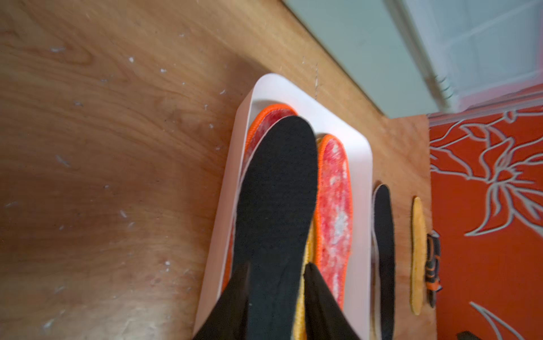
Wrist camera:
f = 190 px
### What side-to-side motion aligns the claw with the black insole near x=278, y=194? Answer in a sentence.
Compared with the fingertips, the black insole near x=278, y=194 sits off to the side by 0.3 centimetres right.

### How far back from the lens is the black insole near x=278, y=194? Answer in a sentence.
In camera coordinates, the black insole near x=278, y=194 has a depth of 15.1 centimetres.

